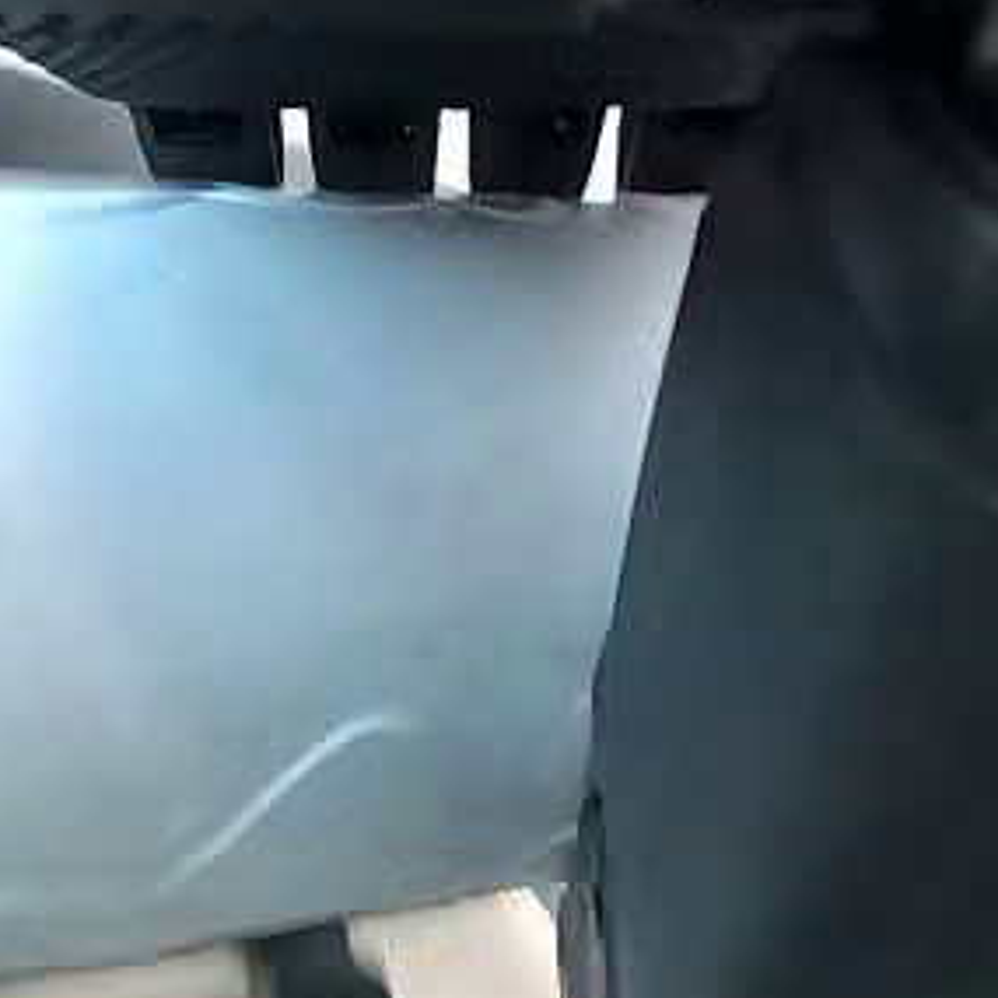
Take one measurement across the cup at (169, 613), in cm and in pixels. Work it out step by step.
Actual size ~ 5.6 cm
Opposite edges: (158, 949), (183, 193)
Apparent size = sqrt((183 - 158)**2 + (949 - 193)**2) = 756 px
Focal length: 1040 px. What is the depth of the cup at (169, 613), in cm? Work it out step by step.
Distance from the camera = focal length * actual size / apparent size = 1040 * 5.6 / 756 = 7.7 cm
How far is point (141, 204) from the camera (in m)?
0.08
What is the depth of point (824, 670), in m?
0.06
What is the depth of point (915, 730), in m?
0.05
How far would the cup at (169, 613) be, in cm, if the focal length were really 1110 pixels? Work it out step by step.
Distance from the camera = focal length * actual size / apparent size = 1110 * 5.6 / 756 = 8.2 cm
